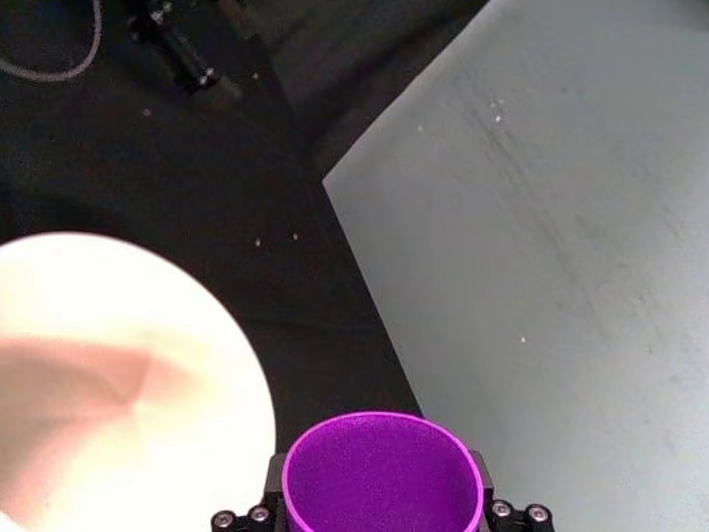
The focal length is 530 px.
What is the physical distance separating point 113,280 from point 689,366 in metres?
0.653

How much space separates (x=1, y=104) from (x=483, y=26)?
0.768 metres

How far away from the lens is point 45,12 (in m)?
0.417

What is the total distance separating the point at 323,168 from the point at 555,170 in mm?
378

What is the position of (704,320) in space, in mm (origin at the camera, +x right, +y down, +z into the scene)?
(415, 65, 629)

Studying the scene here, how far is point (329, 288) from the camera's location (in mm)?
499

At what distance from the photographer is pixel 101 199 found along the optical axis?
1.148ft

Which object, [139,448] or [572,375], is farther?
[572,375]

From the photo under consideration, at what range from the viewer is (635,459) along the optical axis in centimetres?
64.2

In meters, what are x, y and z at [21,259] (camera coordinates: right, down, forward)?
(-0.121, -0.002, 0.186)

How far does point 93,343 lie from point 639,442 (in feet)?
2.113

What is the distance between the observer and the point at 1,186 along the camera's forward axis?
299mm

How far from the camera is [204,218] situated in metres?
0.423

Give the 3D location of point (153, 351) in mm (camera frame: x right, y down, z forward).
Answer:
(-98, 42, 253)

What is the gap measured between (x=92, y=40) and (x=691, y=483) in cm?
77.2

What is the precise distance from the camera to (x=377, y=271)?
925 mm

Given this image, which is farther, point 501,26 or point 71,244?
point 501,26

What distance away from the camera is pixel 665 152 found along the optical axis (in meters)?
0.688

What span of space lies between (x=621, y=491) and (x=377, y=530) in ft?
2.001

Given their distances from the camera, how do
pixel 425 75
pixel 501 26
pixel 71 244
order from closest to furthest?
pixel 71 244 → pixel 501 26 → pixel 425 75

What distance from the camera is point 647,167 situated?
699mm

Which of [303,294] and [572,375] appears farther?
[572,375]

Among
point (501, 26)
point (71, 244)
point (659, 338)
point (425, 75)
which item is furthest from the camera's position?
point (425, 75)
